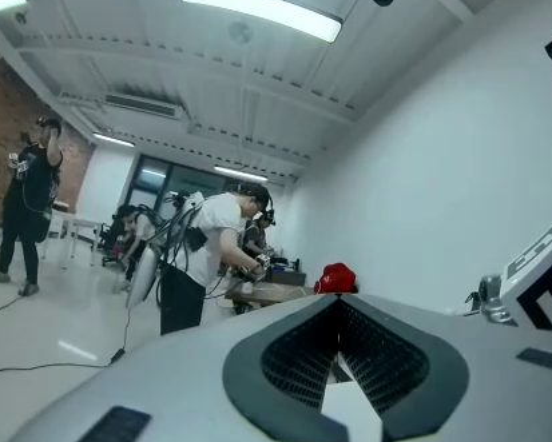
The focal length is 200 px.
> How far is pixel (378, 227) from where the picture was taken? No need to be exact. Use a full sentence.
The z-distance from the camera to pixel (378, 227) is 5 feet.
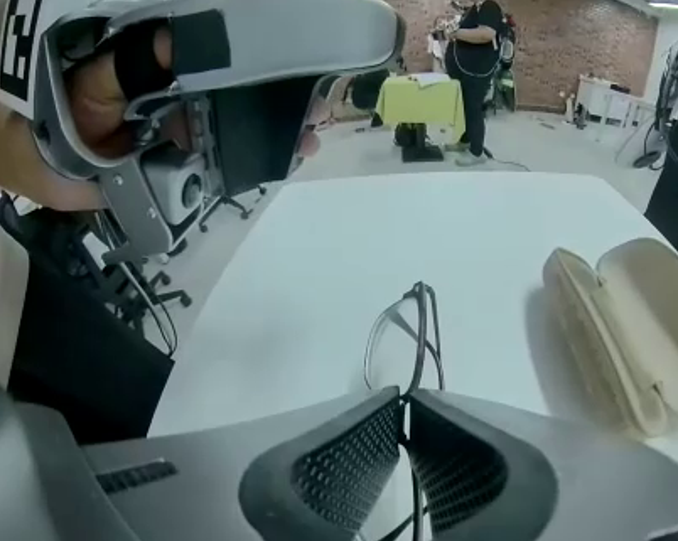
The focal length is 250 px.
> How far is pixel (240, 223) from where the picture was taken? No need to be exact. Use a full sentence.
The z-distance from the camera to pixel (240, 223) is 7 feet.
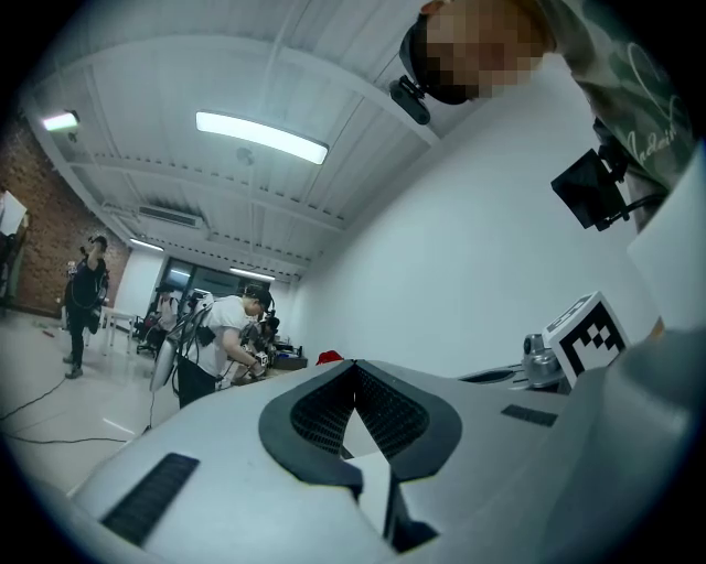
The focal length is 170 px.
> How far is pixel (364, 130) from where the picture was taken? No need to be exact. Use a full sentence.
The z-distance from the camera to pixel (364, 130) is 4 feet.
